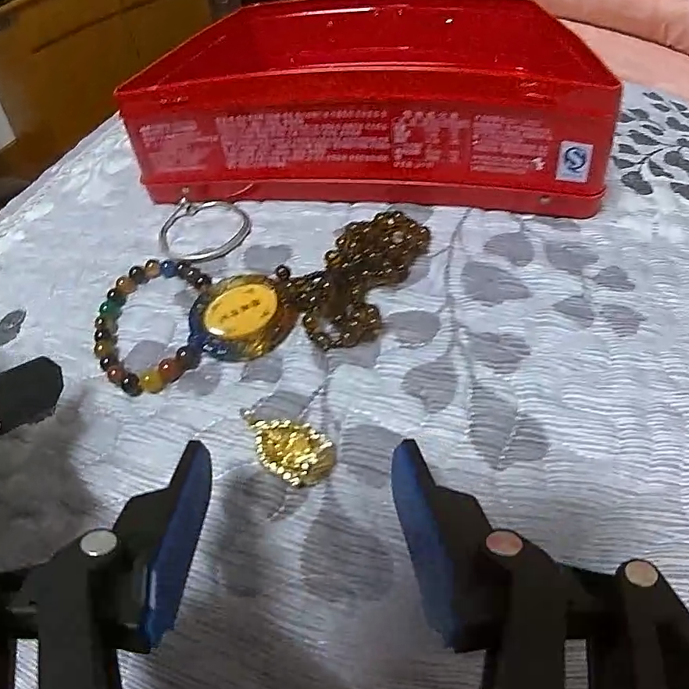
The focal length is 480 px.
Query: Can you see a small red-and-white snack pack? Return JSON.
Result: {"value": false}
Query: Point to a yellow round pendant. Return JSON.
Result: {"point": [240, 315]}
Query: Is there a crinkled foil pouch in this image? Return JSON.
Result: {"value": false}
